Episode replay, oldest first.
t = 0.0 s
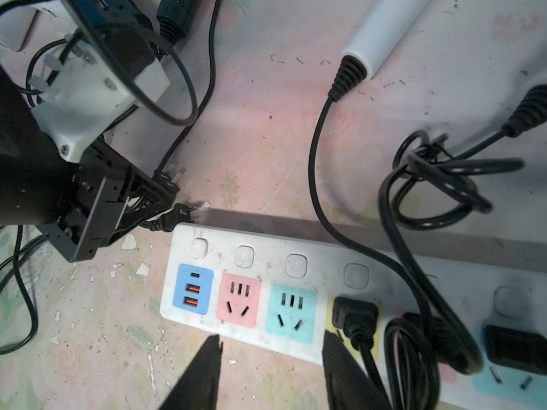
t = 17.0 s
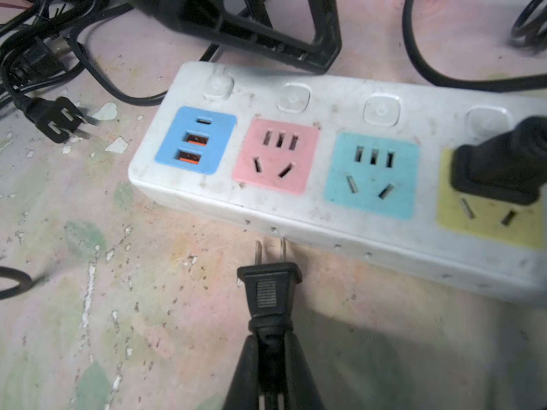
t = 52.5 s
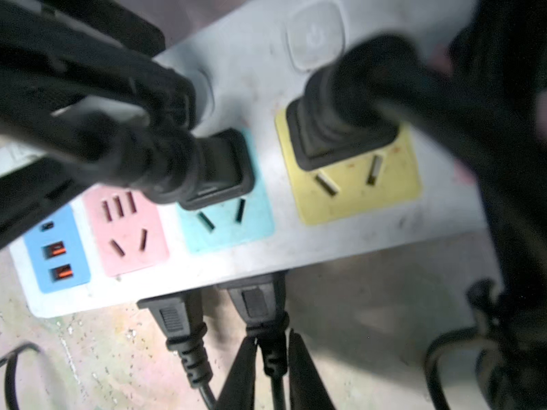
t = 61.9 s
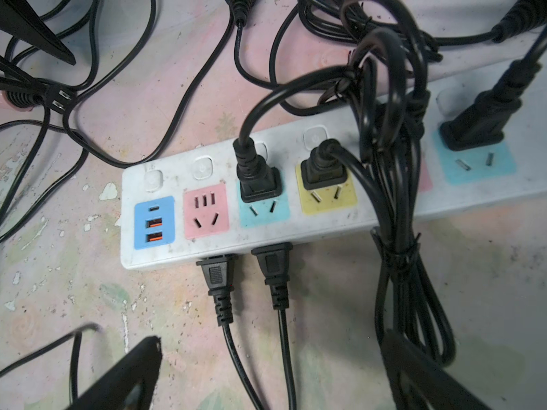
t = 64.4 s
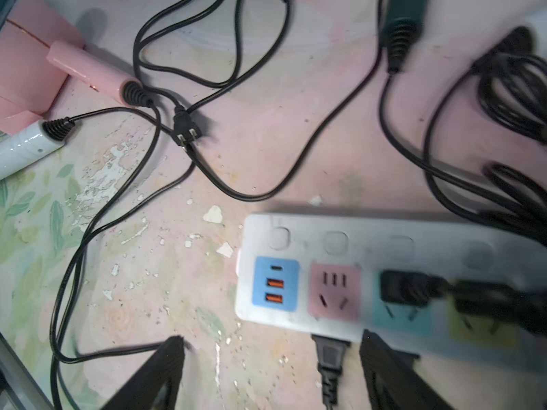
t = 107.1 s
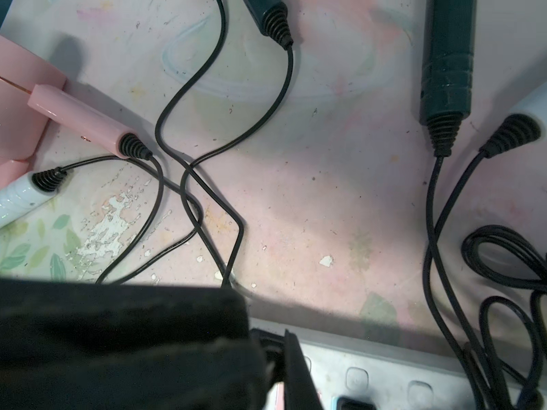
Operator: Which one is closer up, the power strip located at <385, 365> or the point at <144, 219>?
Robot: power strip located at <385, 365>
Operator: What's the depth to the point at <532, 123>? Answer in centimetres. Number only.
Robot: 17.6
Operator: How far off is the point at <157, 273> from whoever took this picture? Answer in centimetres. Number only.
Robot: 24.3
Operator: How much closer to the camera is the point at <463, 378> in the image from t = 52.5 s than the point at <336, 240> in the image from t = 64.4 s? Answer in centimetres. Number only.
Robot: 7.4
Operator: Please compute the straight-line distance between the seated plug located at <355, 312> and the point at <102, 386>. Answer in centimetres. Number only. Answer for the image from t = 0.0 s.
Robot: 26.9
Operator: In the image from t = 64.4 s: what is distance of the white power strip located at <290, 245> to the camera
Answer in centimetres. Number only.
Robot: 17.2
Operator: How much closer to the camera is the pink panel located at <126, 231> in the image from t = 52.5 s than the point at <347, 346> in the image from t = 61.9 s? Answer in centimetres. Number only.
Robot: 6.2
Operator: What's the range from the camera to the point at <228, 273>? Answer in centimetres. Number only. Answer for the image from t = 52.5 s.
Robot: 8.2
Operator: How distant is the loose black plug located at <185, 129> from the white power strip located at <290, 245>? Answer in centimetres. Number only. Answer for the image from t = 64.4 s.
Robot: 14.9
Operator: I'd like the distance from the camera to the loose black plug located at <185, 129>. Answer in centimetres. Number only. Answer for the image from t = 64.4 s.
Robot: 22.5
